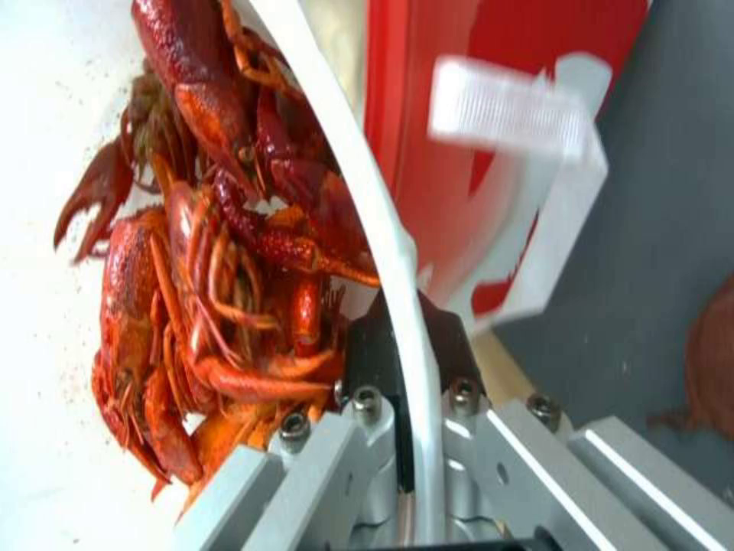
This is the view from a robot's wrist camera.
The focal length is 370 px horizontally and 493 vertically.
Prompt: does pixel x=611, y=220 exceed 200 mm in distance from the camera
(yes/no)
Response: Yes

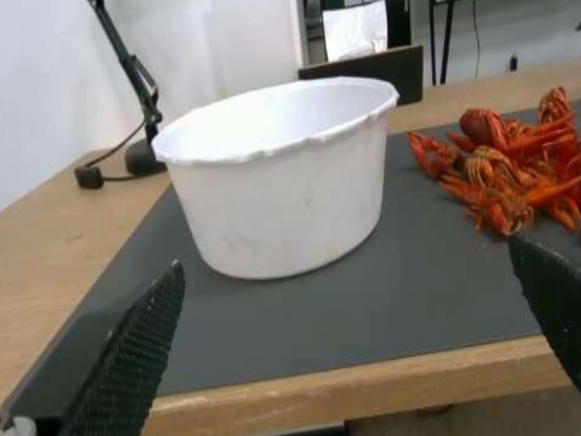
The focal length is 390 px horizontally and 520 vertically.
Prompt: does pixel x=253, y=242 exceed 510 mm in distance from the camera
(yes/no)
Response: No

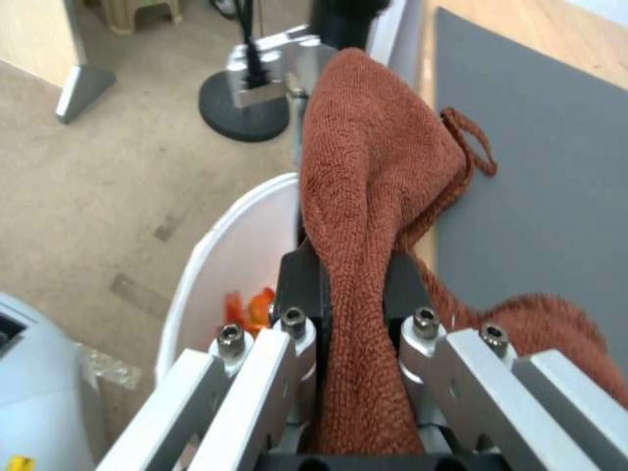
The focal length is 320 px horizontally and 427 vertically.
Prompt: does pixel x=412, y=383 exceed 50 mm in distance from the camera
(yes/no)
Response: Yes

